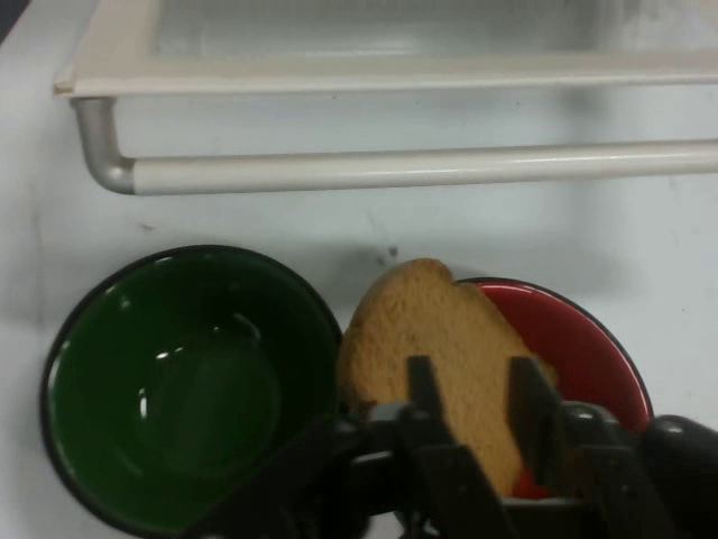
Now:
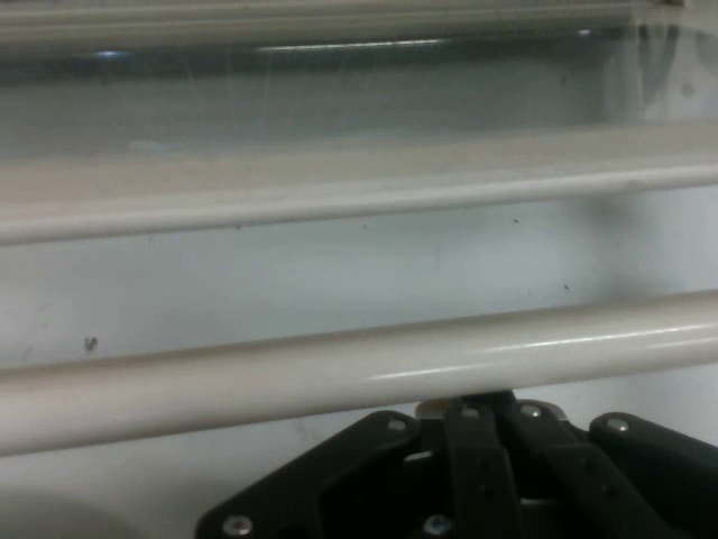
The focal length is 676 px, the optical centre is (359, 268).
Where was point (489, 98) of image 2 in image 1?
[512, 13]
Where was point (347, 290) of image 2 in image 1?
[405, 141]
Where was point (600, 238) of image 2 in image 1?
[574, 118]
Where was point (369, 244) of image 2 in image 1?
[420, 112]
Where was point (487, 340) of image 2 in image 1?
[484, 154]
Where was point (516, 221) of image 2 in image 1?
[519, 103]
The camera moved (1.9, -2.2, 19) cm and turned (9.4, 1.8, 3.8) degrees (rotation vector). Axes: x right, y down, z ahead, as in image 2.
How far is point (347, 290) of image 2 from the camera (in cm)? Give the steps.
Match in image 1: (405, 141)
Lens distortion: small
Without the rotation = (405, 141) rotated by (-9.4, -1.8, -3.8) degrees = (378, 251)
Parallax in y = 251 - 290 = -39 px
Pixels from centre = 251 - 268 = -17 px
Depth = (focal length * move down - pixels from centre * move ahead) / parallax = (676 * (-2.2) - (-17) * 19) / (-39) = (-1487.2 - (-323)) / (-39) = -1164.2 / (-39) = 29.9 cm
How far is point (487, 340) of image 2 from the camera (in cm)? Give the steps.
Match in image 1: (484, 154)
Lens distortion: small
Without the rotation = (484, 154) rotated by (-9.4, -1.8, -3.8) degrees = (456, 259)
Parallax in y = 259 - 340 = -81 px
Pixels from centre = 259 - 268 = -9 px
Depth = (focal length * move down - pixels from centre * move ahead) / parallax = (676 * (-2.2) - (-9) * 19) / (-81) = (-1487.2 - (-171)) / (-81) = -1316.2 / (-81) = 16.2 cm
